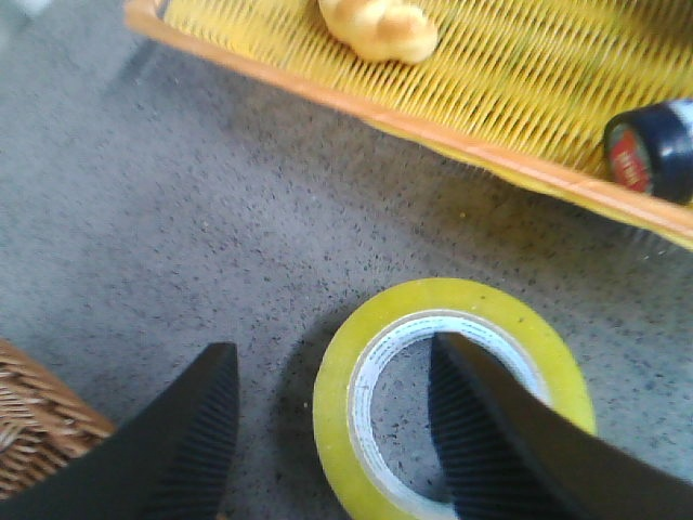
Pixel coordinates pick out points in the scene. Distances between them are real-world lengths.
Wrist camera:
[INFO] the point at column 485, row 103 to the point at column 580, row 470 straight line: 0.28 m
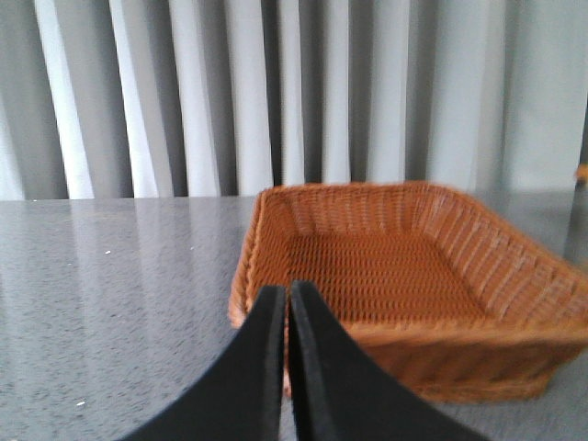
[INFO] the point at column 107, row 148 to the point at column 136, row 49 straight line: 0.17 m
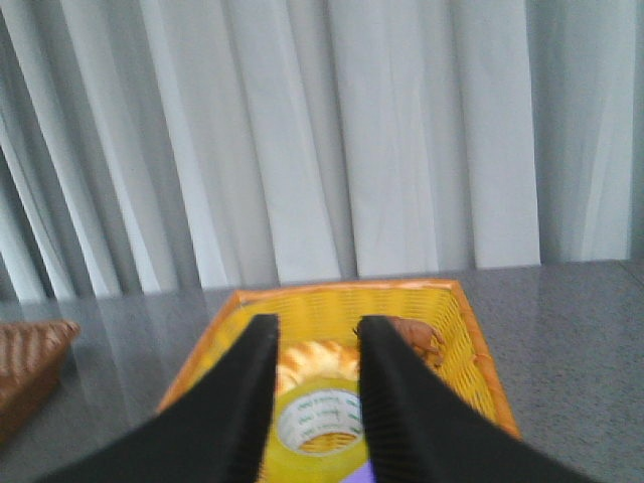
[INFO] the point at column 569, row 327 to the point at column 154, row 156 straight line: 0.63 m
